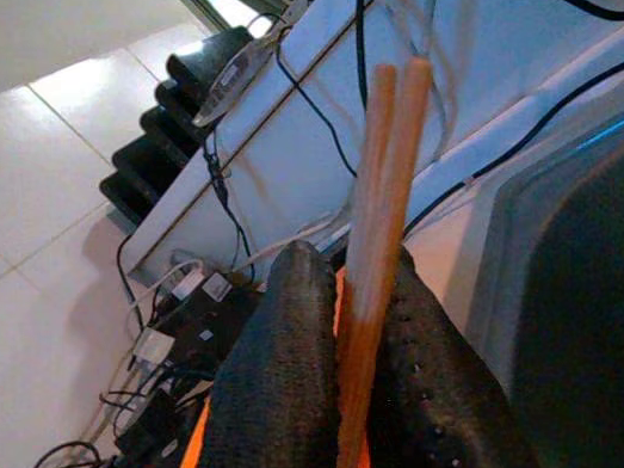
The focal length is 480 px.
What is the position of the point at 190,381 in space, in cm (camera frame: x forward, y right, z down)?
(61.4, -15.7, 19.0)

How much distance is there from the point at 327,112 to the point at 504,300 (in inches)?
12.06

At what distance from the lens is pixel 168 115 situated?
2.387 ft

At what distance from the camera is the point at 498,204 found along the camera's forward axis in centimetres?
40.6

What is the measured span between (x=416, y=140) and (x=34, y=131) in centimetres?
101.4

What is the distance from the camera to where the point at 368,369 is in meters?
0.07

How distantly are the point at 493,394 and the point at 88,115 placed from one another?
42.68 inches

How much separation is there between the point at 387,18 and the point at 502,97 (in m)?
0.13

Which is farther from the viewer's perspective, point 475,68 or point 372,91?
point 475,68

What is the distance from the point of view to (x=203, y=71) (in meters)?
0.64

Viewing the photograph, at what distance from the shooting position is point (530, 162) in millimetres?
421

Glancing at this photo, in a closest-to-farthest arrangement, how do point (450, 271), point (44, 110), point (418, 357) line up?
point (418, 357), point (450, 271), point (44, 110)

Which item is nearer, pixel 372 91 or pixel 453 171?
pixel 372 91

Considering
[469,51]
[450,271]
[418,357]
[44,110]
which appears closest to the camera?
[418,357]

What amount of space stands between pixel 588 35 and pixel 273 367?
0.45 meters

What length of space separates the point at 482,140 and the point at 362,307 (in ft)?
1.48

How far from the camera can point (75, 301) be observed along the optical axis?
805 mm

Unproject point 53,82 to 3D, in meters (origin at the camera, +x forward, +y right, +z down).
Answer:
(0.976, -0.535, -0.312)

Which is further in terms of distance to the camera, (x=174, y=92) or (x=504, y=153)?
(x=174, y=92)

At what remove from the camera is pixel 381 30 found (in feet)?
1.49

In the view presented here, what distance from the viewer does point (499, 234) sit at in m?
0.37

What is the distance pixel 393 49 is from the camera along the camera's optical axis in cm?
46.2

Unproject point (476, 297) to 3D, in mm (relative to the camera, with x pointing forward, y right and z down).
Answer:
(326, 113, 44)
